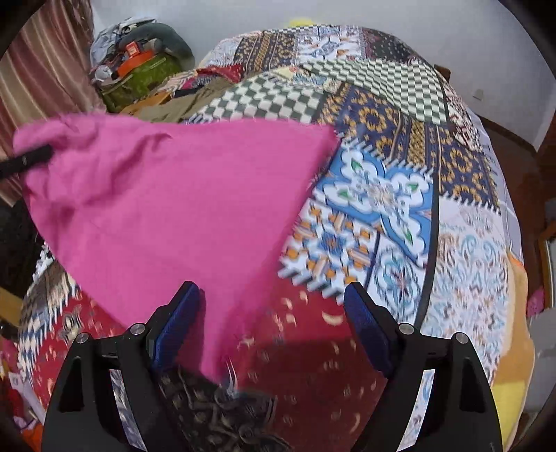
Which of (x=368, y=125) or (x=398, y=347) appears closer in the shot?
(x=398, y=347)

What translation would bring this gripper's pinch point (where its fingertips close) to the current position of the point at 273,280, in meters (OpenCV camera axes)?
(0.000, -0.005, 0.002)

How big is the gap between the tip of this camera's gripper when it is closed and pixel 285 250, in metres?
0.030

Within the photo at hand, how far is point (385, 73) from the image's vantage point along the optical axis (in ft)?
1.023

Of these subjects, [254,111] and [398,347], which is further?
[254,111]

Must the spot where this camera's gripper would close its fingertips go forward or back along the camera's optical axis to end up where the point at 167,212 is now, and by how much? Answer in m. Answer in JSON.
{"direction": "forward", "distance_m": 0.022}

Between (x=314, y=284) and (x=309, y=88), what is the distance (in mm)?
271

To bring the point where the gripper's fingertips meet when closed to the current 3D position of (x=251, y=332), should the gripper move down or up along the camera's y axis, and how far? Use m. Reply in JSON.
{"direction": "down", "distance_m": 0.019}

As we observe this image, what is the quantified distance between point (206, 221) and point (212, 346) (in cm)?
8.4

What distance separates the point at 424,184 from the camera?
208 mm

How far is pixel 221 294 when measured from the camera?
11.8cm

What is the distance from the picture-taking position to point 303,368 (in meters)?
0.096

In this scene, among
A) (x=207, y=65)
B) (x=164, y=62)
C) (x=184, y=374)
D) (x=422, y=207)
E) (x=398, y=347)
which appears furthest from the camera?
(x=164, y=62)

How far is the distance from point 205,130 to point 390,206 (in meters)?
0.209

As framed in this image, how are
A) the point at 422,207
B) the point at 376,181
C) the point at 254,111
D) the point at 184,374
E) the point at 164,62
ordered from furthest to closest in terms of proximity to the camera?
the point at 164,62 → the point at 254,111 → the point at 376,181 → the point at 422,207 → the point at 184,374

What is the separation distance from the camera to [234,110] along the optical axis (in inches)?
10.30

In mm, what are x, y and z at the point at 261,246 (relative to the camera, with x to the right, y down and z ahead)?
(-7, 11, 142)

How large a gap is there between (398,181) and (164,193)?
25.2cm

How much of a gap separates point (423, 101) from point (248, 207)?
0.371 metres

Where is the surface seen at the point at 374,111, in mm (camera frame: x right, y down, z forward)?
(146, -169, 247)

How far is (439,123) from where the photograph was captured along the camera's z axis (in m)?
0.239

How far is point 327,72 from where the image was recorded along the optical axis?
28.3 centimetres

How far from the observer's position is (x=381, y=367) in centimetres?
6.2

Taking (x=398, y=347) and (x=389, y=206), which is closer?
(x=398, y=347)

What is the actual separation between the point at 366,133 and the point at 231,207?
21.0 cm

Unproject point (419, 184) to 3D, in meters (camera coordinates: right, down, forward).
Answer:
(0.178, -0.055, 0.211)

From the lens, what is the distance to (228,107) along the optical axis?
0.863 feet
